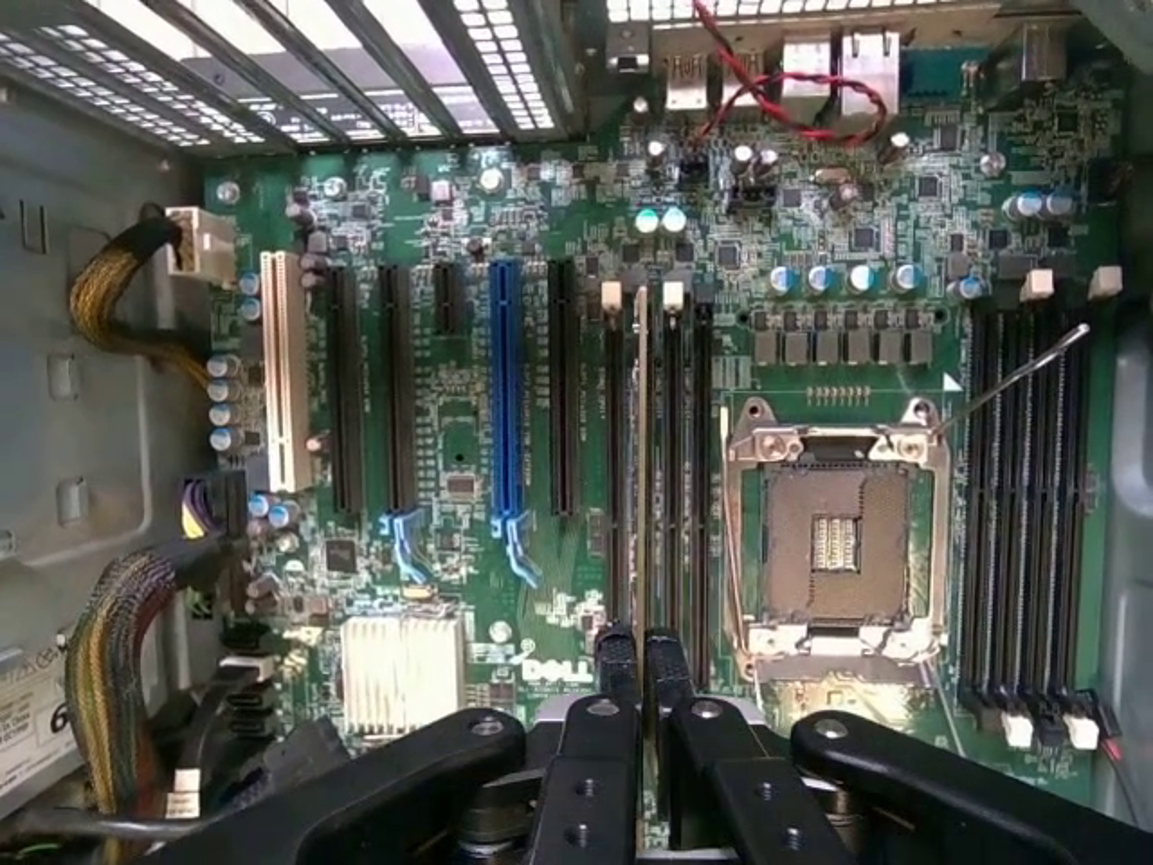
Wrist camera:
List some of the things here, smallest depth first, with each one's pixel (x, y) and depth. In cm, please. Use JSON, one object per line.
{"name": "multicolored cable bundle", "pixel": [107, 710], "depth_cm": 19.5}
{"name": "multicolored cable bundle", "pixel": [94, 298], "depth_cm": 19.9}
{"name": "red black wire", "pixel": [752, 85], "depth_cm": 22.0}
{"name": "black memory slot", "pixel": [1076, 363], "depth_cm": 23.3}
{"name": "green motherboard", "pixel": [1000, 208], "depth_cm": 23.6}
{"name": "black memory slot", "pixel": [1013, 409], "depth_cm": 23.7}
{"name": "black memory slot", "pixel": [1042, 536], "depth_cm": 24.0}
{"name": "black memory slot", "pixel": [977, 586], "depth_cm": 24.3}
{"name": "black memory slot", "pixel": [672, 337], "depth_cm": 24.6}
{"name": "black memory slot", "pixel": [562, 285], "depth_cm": 24.8}
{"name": "black memory slot", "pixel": [615, 337], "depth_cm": 24.9}
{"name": "black memory slot", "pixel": [395, 289], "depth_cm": 24.9}
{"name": "blue expansion slot", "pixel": [510, 521], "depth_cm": 25.2}
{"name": "black memory slot", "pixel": [449, 294], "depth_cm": 25.2}
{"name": "white expansion slot", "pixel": [287, 411], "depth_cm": 25.3}
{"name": "black memory slot", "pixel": [701, 604], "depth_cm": 25.5}
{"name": "black memory slot", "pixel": [343, 337], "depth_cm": 25.6}

